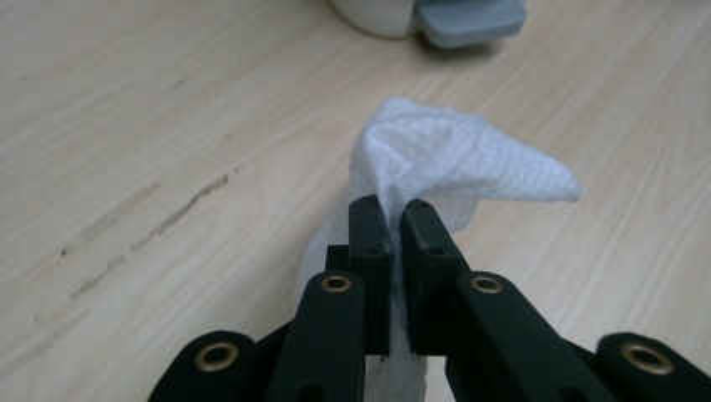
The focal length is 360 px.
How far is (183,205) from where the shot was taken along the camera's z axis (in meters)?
0.19

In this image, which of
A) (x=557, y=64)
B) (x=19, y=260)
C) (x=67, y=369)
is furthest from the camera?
(x=557, y=64)

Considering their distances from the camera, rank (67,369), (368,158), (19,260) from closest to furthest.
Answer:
(368,158), (67,369), (19,260)

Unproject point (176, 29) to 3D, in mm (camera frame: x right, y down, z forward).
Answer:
(-128, -124, 260)

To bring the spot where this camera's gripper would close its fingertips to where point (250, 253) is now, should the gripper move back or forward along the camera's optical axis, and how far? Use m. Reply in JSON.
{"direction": "forward", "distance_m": 0.068}

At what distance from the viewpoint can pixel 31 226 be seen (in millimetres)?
184

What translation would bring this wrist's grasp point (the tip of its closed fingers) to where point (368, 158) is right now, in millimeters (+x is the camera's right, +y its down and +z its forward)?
(-6, -20, 0)

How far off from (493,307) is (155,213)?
0.594 feet

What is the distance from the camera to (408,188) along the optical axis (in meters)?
0.11

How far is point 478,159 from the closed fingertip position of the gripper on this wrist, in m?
0.03

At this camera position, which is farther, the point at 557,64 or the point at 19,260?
the point at 557,64

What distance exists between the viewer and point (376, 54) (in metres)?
0.25

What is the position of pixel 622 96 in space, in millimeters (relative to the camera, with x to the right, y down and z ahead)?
(180, -69, 240)

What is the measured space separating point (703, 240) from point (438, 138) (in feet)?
0.58

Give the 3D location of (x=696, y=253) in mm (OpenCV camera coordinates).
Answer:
(178, 28, 187)

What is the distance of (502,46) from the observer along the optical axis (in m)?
0.26

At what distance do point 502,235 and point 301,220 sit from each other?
0.10m

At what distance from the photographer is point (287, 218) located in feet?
0.62

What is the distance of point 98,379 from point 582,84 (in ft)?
1.05

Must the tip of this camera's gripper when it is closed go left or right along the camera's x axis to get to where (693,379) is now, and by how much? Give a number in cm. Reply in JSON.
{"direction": "right", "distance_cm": 3.6}

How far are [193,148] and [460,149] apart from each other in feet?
0.52

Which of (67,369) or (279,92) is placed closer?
(67,369)

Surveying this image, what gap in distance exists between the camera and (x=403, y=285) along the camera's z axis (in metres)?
0.09

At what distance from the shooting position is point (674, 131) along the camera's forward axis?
227 millimetres

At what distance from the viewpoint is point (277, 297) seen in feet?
0.56

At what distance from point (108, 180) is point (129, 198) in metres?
0.02

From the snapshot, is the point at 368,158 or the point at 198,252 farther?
the point at 198,252
